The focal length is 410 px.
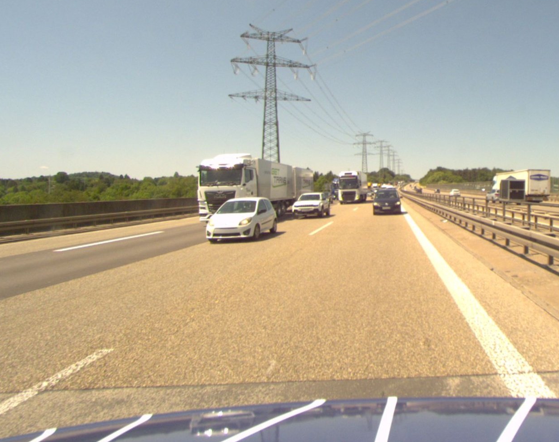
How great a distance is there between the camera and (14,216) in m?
21.7

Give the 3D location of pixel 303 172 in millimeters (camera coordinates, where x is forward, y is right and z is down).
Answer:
(34968, 2301, -4071)

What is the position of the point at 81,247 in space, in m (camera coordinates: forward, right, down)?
(17.25, -6.61, 0.86)

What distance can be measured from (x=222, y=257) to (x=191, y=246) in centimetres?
315

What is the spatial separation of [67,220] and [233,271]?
15.3 m

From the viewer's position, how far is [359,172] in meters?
48.3

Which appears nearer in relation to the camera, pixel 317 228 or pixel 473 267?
pixel 473 267

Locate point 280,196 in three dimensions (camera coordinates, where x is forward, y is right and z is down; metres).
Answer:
(28.16, 0.38, -1.63)

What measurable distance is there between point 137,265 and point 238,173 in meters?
13.0

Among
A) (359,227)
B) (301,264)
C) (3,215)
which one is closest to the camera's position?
(301,264)

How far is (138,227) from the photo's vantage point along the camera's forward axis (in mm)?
25720

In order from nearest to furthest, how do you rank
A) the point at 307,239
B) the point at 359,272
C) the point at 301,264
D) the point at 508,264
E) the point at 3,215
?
1. the point at 508,264
2. the point at 359,272
3. the point at 301,264
4. the point at 307,239
5. the point at 3,215

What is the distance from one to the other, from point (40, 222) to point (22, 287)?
12246 mm

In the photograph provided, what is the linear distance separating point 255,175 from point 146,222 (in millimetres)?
7926

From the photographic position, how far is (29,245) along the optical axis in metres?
19.2

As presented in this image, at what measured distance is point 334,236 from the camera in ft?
50.9

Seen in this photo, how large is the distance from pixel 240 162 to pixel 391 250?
13.0 metres

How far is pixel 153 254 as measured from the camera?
45.4 ft

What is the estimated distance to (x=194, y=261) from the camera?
11827mm

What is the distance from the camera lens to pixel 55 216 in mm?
23782

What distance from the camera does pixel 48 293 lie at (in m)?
9.23

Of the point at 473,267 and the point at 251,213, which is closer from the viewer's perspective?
the point at 473,267

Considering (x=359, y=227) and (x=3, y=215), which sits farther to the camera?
(x=3, y=215)
